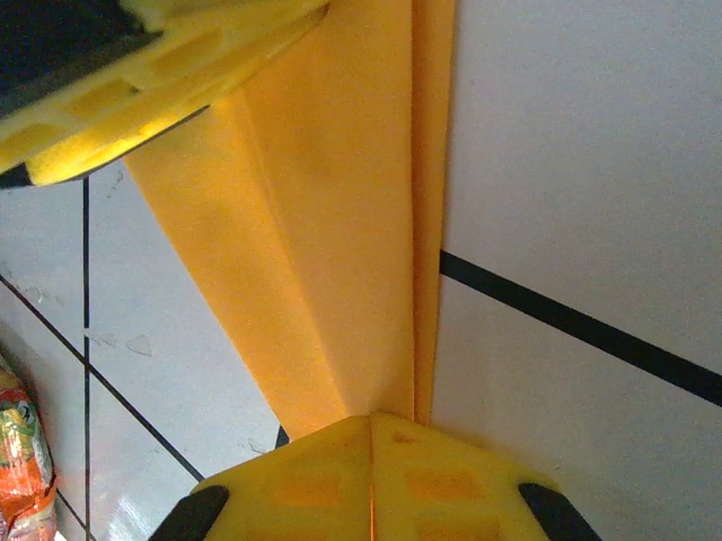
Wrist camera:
viewer distance to the paper at (x=339, y=225) - 3.4 inches
the point at (x=452, y=227) distance from the point at (x=183, y=438) - 4.6 inches
the paper at (x=339, y=225) distance from the point at (x=168, y=212) - 2.2 inches
